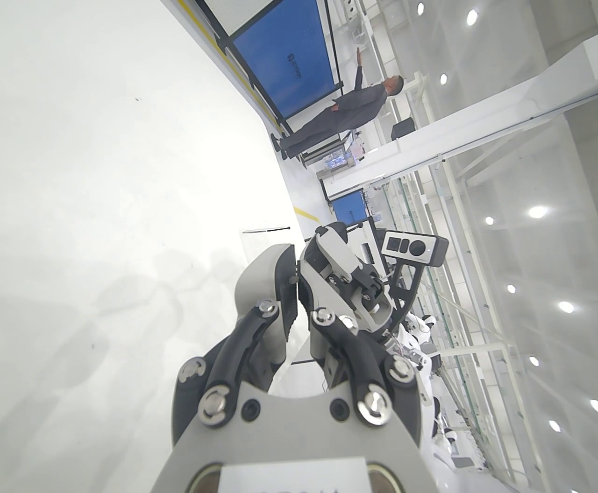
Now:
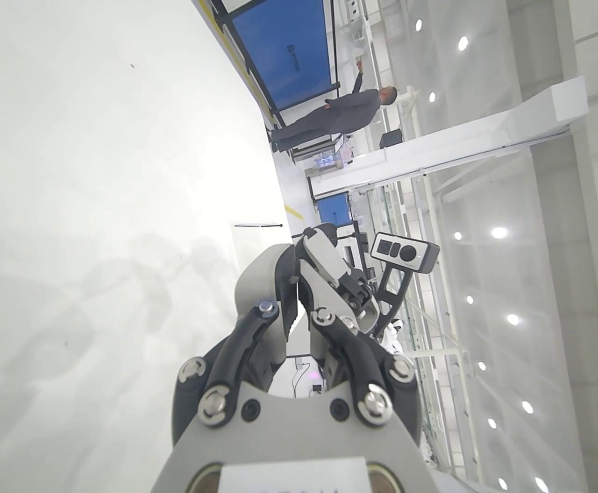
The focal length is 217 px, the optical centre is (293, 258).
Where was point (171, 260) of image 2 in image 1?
[181, 272]
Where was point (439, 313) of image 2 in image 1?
[477, 306]
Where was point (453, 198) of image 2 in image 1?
[479, 181]
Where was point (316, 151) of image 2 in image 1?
[326, 152]
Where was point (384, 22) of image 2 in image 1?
[384, 13]
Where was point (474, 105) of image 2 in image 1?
[489, 81]
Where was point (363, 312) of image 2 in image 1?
[377, 305]
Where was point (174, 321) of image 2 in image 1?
[186, 330]
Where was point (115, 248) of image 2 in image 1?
[125, 265]
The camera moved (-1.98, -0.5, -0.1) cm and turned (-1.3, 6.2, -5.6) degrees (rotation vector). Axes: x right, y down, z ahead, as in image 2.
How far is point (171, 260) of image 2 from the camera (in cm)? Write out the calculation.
Match in image 1: (181, 272)
Lens distortion: small
Corrected for the turn = (181, 272) rotated by (1.3, -6.2, 5.6) degrees = (149, 255)
Parallax in x = 149 - 171 = -22 px
Pixels from centre = 149 - 293 = -144 px
Depth = (focal length * move right - pixels from centre * move ahead) / parallax = (217 * (-1.98) - (-144) * (-0.1)) / (-22) = (-429.66 - 14.4) / (-22) = -444.06 / (-22) = 20.2 cm
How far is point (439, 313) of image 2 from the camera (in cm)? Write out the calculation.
Match in image 1: (477, 306)
Lens distortion: small
Corrected for the turn = (477, 306) rotated by (1.3, -6.2, 5.6) degrees = (434, 312)
Parallax in x = 434 - 439 = -5 px, too small to triangulate
Depth by eye: about 383.8 cm
